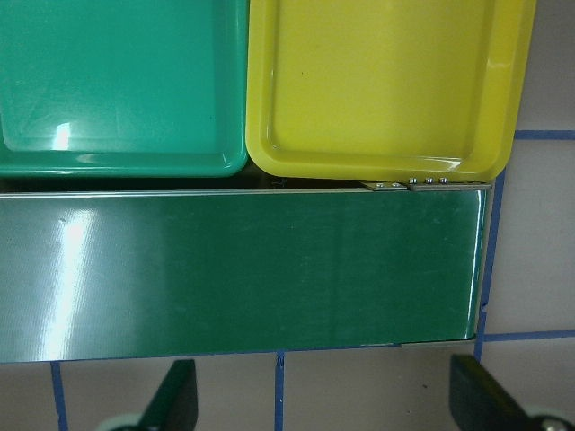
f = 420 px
wrist-cam end effector alignment to the yellow tray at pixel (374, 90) (mm; positive means left and up): -72, +153
jaw tips to the yellow tray forward along the gripper's pointing direction (mm): 275
